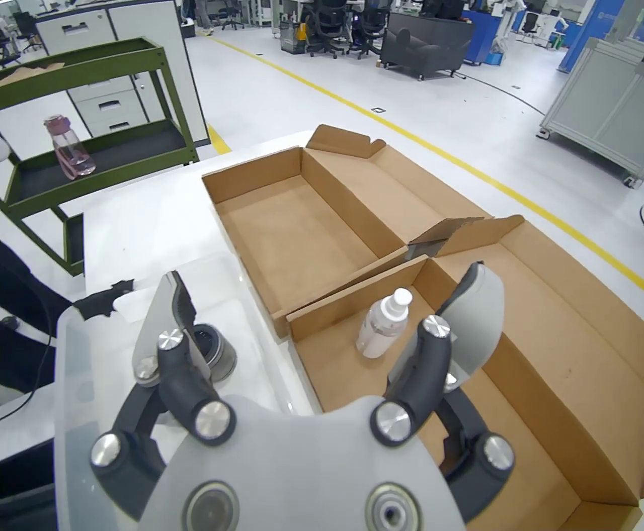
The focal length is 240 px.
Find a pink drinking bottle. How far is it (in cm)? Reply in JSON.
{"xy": [67, 148], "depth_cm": 81.6}
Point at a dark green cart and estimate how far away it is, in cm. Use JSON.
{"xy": [95, 75], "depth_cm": 63.1}
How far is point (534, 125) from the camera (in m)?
2.044
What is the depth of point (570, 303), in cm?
34.2
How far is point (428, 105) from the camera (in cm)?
226.2
